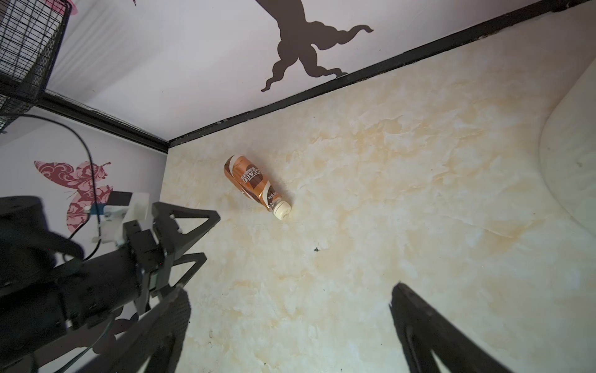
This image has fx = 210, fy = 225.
is the camera less than 20 inches away from point <508, 326>
Yes or no?
yes

Judging from the image, how far is point <494, 59> from point <145, 35>? A rough figure will do.
roughly 22 inches

Distance of point <494, 59> from the lens? A rough figure will do.
I'd say 12 inches.

30 inches: is point <145, 35> farther than that from the camera? Yes or no?
no

